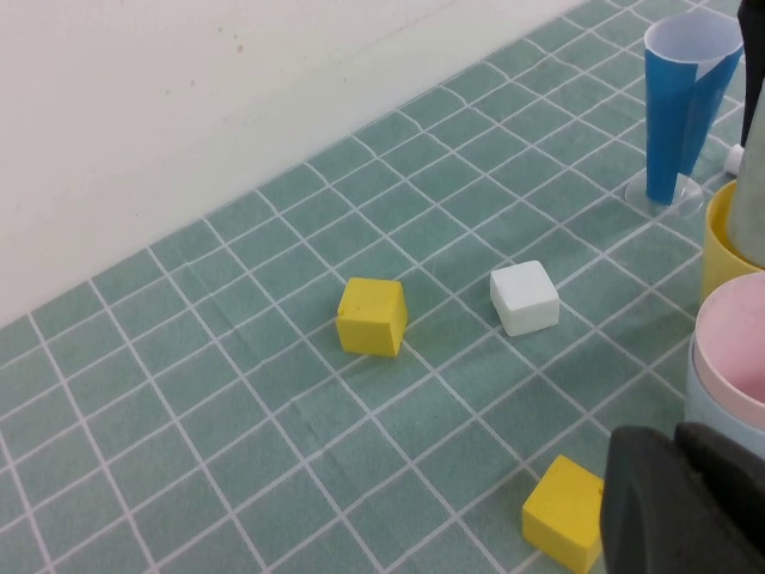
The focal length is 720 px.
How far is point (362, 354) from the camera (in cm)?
47.8
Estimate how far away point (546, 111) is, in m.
0.634
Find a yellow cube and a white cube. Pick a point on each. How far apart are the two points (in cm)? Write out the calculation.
Yellow cube: pixel (373, 307), depth ≈ 45.6 cm
White cube: pixel (524, 295), depth ≈ 44.9 cm
Offset in the image plane ≈ 9.4 cm
Depth offset = 45.6 - 44.9 = 0.7 cm
Distance = √(offset in the image plane² + depth offset²) = √(9.4² + 0.7²) = 9.4 cm
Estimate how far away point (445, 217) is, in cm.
56.0
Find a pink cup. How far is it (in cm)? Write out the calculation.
Position in the image: (729, 358)
Opposite edges: (729, 281), (729, 411)
Size in pixels = 411 - 281 = 130 px
Actual size ≈ 6.0 cm
Distance = focal length × actual size / size in pixels = 720 × 6.0 / 130 = 33.2 cm
